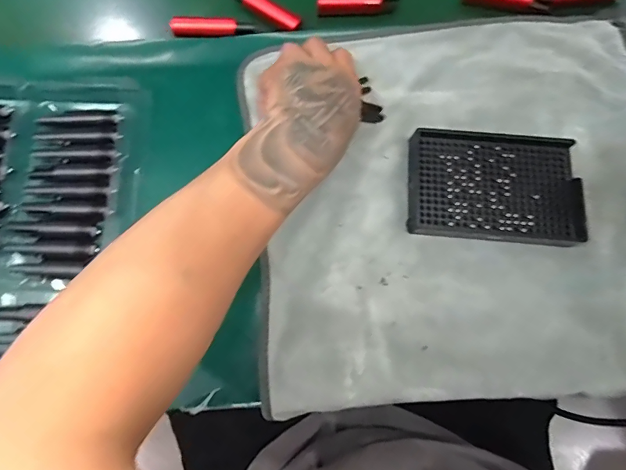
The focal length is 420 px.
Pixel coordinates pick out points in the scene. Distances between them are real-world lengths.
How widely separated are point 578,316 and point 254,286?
0.264 meters

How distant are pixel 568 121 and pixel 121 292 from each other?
1.339ft

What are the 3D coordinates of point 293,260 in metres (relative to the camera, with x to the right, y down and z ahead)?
(-0.018, 0.021, 0.354)

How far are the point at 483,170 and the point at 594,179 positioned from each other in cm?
10.3

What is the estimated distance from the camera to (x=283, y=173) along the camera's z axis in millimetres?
239

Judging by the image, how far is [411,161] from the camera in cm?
37.6

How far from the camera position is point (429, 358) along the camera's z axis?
35.1 centimetres

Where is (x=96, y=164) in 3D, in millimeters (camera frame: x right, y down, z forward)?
(-193, -62, 348)

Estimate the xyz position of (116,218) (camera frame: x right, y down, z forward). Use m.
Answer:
(-0.170, -0.015, 0.343)

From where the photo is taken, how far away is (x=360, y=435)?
18.39 inches

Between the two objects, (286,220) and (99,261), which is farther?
(286,220)

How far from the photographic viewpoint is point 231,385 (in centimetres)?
33.8

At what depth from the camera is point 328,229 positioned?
36.2 centimetres

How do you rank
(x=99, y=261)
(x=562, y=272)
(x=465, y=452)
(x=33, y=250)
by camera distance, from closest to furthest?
(x=99, y=261)
(x=33, y=250)
(x=562, y=272)
(x=465, y=452)

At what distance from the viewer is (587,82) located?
413 mm

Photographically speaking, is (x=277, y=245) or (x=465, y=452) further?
(x=465, y=452)

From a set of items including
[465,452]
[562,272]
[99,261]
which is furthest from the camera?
[465,452]

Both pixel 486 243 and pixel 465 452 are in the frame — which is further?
pixel 465 452

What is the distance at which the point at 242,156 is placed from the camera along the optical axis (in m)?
0.235

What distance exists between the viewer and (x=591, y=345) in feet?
1.192

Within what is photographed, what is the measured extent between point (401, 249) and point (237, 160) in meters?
0.187

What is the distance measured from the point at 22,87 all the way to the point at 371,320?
367mm

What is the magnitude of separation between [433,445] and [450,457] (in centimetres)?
1.6
